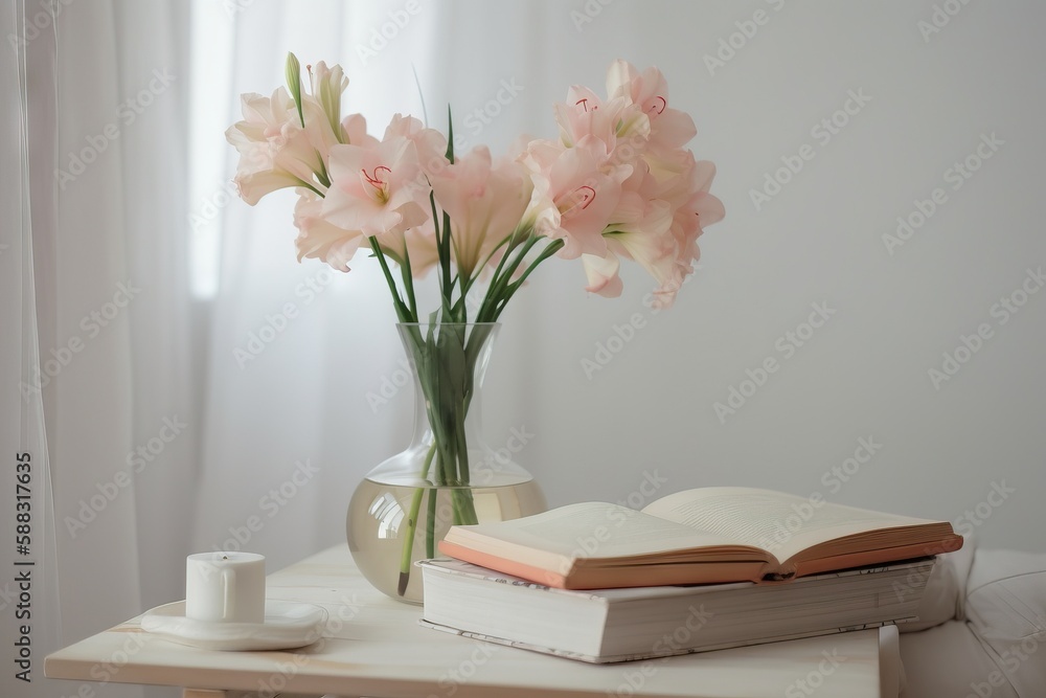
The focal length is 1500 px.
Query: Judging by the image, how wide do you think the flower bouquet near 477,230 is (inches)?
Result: Best guess: 11.4 in.
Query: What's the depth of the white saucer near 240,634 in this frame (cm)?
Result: 90.4 cm from the camera.
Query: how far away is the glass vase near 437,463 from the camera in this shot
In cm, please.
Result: Roughly 106.1 cm from the viewpoint.
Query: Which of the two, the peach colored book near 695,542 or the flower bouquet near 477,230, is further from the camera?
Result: The farther one is the flower bouquet.
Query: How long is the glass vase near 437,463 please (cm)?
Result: 20.4 cm or so.
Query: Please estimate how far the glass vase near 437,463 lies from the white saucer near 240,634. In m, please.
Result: I get 0.213 m.
